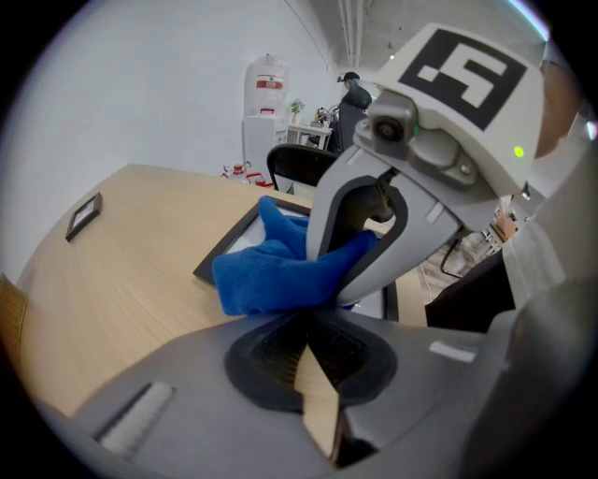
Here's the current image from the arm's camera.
[INFO] the cloth at [267, 273] range from camera: 10.0 centimetres
[INFO] depth at the surface at [369, 140]: 9.4 centimetres
[INFO] proximity winner the surface at [419, 194] vs the surface at [277, 216]: the surface at [419, 194]
